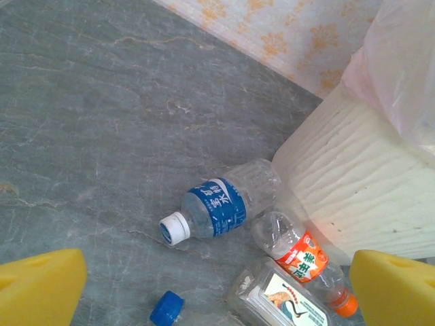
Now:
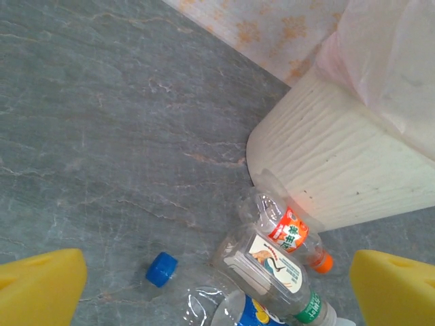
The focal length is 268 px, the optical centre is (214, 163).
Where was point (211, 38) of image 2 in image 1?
[234, 53]
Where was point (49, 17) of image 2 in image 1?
[72, 47]
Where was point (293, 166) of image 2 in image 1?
[318, 195]
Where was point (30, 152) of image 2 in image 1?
[45, 182]
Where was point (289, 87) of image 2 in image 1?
[321, 100]
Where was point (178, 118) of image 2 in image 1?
[196, 140]
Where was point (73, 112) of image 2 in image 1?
[89, 139]
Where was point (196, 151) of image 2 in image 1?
[214, 175]
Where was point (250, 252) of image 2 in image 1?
[266, 293]
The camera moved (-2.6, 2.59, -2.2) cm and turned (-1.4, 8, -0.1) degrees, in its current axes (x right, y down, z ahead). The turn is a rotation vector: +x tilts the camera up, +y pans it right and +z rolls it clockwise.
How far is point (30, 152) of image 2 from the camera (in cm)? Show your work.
In image 1: (45, 182)
Lens distortion: small
Without the rotation = (45, 182) rotated by (1.4, -8, 0.1) degrees = (-12, 177)
Parallax in x = -12 - 30 = -42 px
Pixels from centre = -12 - 214 = -226 px
Depth = (focal length * move right - pixels from centre * move ahead) / parallax = (268 * (-2.6) - (-226) * (-2.2)) / (-42) = (-696.8 - 497.2) / (-42) = -1194 / (-42) = 28.4 cm
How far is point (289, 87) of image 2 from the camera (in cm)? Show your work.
In image 1: (321, 100)
Lens distortion: small
Without the rotation = (321, 100) rotated by (1.4, -8, 0.1) degrees = (280, 96)
Parallax in x = 280 - 289 = -9 px, too small to triangulate
Depth by eye ~ 61.7 cm
